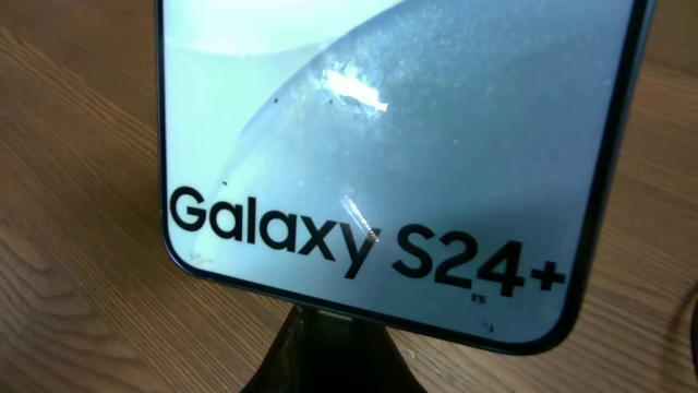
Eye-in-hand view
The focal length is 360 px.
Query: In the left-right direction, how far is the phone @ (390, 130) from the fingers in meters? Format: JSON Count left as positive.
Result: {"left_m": -0.008}
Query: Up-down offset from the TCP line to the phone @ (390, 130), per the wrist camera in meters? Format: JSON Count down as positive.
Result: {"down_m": -0.056}
